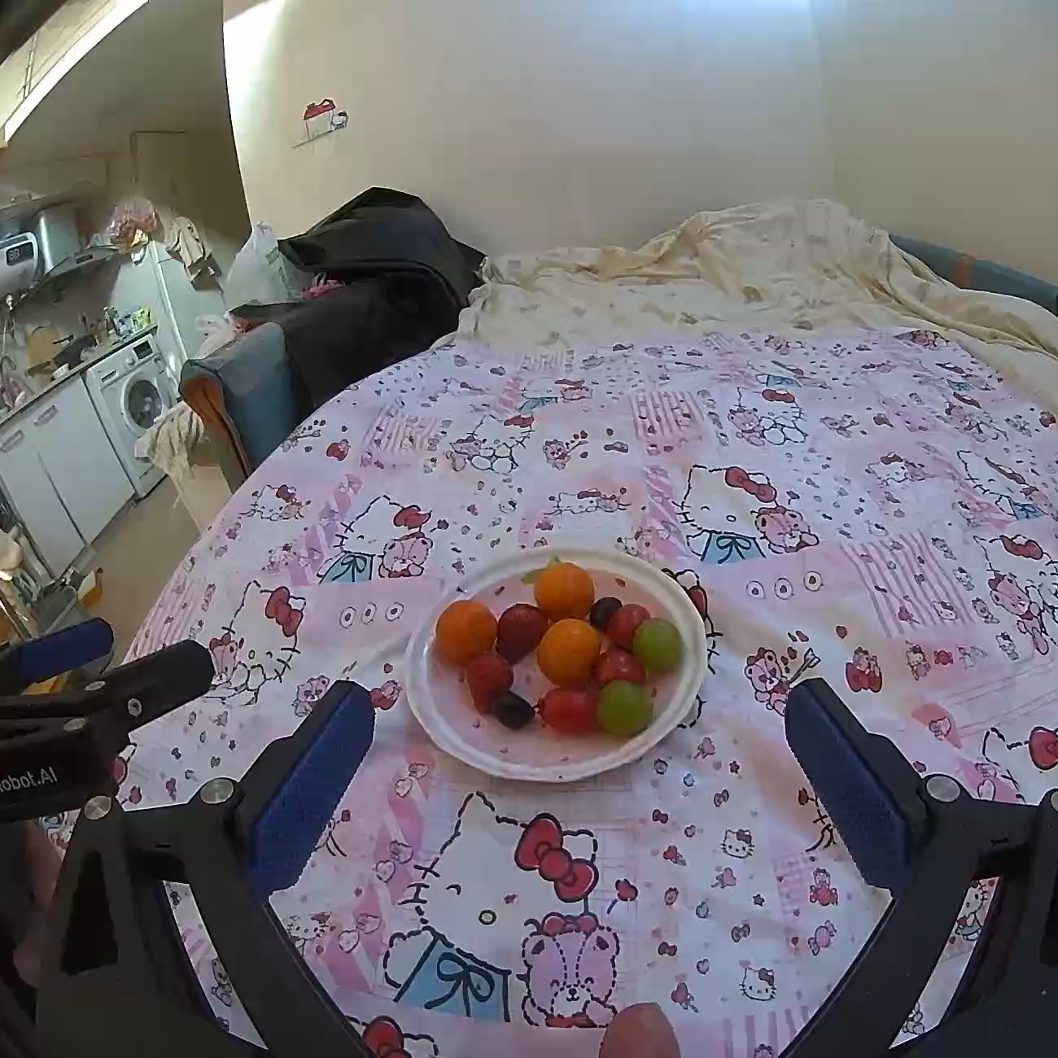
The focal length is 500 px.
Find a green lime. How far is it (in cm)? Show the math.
Position in the image: (623, 710)
Endpoints: (597, 703), (652, 714)
Size in pixels = sqrt((652 - 597)**2 + (714 - 703)**2) = 56 px
Actual size ~ 3.2 cm
Distance = focal length * actual size / size in pixels = 500 * 3.2 / 56 = 28.6 cm
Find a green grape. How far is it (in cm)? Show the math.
Position in the image: (660, 648)
Endpoints: (658, 618), (658, 672)
Size in pixels = 672 - 618 = 54 px
Actual size ~ 3.4 cm
Distance = focal length * actual size / size in pixels = 500 * 3.4 / 54 = 31.5 cm
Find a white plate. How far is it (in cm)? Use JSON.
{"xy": [533, 754], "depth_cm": 28.1}
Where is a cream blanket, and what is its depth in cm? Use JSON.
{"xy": [804, 266], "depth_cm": 114.6}
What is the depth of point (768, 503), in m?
0.419
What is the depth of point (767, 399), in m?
0.579
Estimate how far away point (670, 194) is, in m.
1.332
